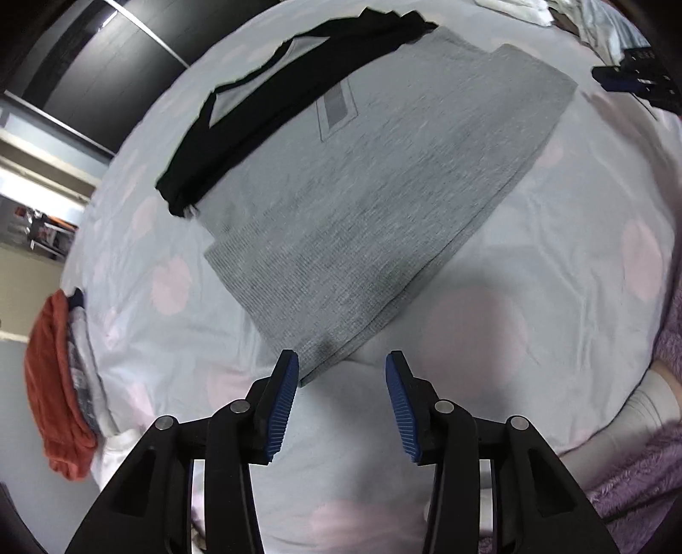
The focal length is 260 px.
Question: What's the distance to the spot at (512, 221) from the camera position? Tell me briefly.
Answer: The depth is 13.8 cm.

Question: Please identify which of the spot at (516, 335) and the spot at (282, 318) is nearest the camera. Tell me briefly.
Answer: The closer one is the spot at (516, 335).

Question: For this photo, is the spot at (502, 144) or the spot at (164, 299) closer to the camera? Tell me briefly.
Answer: The spot at (502, 144) is closer.

